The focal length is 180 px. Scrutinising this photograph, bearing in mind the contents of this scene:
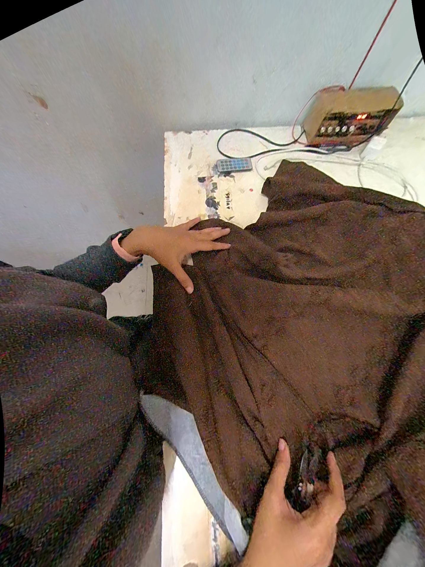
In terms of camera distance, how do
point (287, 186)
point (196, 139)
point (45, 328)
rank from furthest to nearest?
point (196, 139)
point (287, 186)
point (45, 328)

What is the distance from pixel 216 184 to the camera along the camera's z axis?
44.5 centimetres

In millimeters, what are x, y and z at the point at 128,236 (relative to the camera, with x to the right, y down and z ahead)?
(-146, -81, 317)

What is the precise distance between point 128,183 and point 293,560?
2.831 ft

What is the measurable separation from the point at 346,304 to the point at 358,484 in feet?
0.795

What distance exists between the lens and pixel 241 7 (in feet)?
0.948

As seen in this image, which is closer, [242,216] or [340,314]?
[340,314]

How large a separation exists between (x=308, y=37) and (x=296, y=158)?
0.244 meters

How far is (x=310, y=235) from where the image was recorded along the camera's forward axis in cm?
35.7

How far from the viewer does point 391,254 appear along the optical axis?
342 millimetres

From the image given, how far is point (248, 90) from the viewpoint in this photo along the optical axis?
1.433 feet

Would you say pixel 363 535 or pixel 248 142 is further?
pixel 248 142

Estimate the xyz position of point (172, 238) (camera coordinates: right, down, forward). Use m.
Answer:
(-0.074, -0.083, 0.340)

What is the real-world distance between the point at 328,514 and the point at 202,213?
19.23 inches

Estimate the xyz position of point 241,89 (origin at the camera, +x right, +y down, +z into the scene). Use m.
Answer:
(0.067, -0.448, 0.425)

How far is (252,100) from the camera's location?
0.466m

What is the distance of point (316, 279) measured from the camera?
332 millimetres

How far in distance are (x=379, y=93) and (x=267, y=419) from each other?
29.27 inches

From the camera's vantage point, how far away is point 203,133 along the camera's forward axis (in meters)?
0.484

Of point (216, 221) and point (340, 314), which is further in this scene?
point (216, 221)

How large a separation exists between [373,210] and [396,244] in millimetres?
80

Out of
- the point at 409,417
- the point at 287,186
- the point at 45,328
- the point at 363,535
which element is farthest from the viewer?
the point at 287,186

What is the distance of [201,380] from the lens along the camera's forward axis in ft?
1.097
